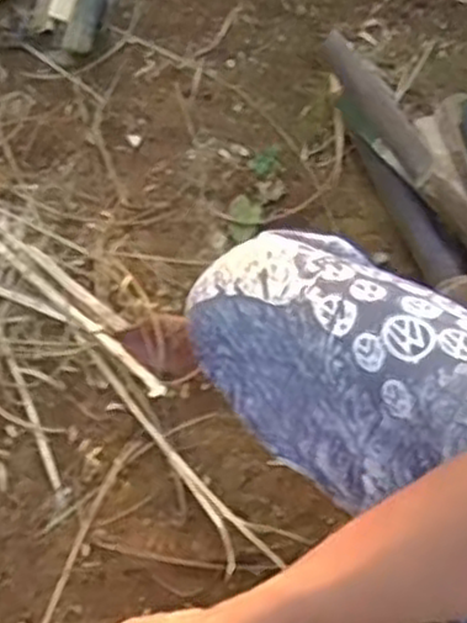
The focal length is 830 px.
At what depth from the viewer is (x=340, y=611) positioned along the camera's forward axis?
469 millimetres

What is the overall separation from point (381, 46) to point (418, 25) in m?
0.055

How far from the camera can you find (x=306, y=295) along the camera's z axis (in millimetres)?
570

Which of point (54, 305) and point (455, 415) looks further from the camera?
point (54, 305)

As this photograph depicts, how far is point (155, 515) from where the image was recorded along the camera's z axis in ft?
2.781

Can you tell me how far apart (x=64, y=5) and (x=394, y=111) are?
451 mm

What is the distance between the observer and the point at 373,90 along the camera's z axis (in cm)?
94.6

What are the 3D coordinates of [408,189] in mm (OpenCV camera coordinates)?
(191, -133, 893)

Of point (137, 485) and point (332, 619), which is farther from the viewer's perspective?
point (137, 485)

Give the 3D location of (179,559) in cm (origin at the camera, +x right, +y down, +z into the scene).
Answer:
(-5.2, 23.6, 82.9)

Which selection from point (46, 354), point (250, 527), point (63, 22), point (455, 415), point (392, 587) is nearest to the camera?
point (392, 587)

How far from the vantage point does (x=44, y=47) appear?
3.451 ft

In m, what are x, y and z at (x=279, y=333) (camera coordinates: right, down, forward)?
(0.031, 0.014, 0.565)

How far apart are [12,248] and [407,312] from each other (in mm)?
540

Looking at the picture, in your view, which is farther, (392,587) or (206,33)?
(206,33)

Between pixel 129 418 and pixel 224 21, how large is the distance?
528 millimetres

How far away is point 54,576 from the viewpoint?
0.837 meters

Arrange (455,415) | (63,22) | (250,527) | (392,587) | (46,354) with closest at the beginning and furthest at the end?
1. (392,587)
2. (455,415)
3. (250,527)
4. (46,354)
5. (63,22)

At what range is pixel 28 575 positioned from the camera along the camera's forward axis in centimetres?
84.1

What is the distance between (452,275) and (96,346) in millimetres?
384

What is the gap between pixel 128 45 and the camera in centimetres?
105.9

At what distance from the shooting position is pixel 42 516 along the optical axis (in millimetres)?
859

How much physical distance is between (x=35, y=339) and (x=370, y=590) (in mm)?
552
